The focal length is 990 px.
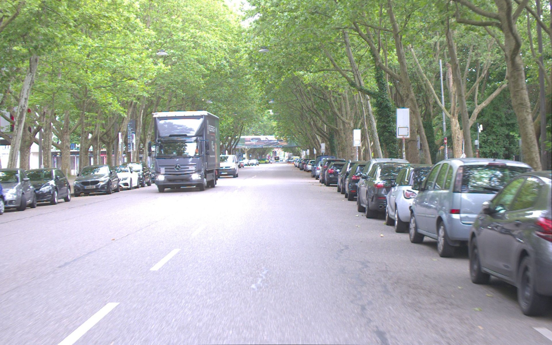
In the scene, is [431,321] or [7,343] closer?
[7,343]

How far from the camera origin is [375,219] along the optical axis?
84.7 ft

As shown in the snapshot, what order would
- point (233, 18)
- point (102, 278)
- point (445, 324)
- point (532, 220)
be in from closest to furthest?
point (445, 324), point (532, 220), point (102, 278), point (233, 18)

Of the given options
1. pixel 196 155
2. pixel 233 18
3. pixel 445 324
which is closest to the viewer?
pixel 445 324

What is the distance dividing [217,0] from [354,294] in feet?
208

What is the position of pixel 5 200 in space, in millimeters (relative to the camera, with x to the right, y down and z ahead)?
(-8354, 973, 30596)

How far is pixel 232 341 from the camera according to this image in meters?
8.16

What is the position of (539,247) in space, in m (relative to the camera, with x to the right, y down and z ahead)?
(2.58, 0.76, 9.56)

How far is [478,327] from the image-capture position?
9210 millimetres

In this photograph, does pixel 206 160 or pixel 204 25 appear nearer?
pixel 206 160

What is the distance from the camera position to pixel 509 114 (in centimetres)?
7463

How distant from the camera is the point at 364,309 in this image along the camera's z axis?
32.6 feet

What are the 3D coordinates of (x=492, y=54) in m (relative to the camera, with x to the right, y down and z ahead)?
(16.14, -8.40, 72.71)

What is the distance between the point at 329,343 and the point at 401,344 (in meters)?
0.64

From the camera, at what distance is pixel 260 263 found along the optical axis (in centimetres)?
1418

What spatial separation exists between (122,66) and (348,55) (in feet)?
49.6

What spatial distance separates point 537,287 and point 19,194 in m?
25.6

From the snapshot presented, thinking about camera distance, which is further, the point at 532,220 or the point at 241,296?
the point at 241,296

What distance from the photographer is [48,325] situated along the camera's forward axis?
882 centimetres

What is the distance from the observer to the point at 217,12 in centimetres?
7251

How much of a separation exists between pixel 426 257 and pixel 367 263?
1601 millimetres

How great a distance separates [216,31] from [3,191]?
1883 inches

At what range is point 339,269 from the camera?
1351cm
